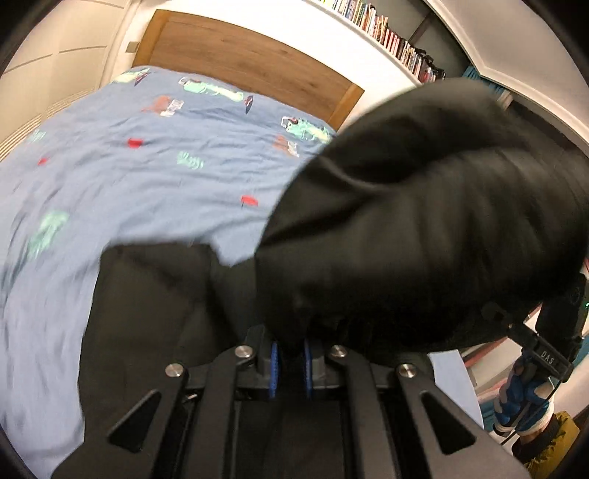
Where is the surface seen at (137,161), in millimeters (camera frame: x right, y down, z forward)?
(-346, -196, 397)

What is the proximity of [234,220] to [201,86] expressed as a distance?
2.663 ft

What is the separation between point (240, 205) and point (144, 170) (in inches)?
9.30

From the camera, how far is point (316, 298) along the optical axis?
3.07 inches

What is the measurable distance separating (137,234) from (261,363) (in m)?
0.32

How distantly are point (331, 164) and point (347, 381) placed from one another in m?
0.07

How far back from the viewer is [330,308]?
78 millimetres

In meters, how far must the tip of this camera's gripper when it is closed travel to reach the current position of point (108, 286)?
0.16

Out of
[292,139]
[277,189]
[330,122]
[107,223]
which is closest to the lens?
[107,223]

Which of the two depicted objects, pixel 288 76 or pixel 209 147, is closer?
pixel 209 147

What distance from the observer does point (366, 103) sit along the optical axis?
4.737 ft

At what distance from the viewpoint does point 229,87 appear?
0.94m

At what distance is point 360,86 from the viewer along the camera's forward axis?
4.337 feet

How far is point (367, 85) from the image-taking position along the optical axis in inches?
52.13

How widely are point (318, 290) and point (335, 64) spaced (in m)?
1.73

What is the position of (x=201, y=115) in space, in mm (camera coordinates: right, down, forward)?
(-346, -520, 721)

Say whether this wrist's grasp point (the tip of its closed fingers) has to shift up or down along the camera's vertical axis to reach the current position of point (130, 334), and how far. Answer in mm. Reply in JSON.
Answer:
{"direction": "down", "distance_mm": 35}

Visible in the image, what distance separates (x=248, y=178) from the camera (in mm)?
583

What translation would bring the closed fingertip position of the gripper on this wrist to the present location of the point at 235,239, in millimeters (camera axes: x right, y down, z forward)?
(-101, -52, 272)

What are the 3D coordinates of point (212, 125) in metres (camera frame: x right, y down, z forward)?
(-0.291, -0.455, 0.711)

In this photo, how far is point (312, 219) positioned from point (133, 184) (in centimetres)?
43.0

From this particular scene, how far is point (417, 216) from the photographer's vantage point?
63 mm

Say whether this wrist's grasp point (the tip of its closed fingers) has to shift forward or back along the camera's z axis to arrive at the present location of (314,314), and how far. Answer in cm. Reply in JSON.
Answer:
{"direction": "back", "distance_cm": 4.9}

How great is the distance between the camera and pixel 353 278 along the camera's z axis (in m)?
0.07

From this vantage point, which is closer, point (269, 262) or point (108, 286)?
point (269, 262)

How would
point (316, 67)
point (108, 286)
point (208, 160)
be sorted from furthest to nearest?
point (316, 67) > point (208, 160) > point (108, 286)

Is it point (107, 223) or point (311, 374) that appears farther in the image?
point (107, 223)
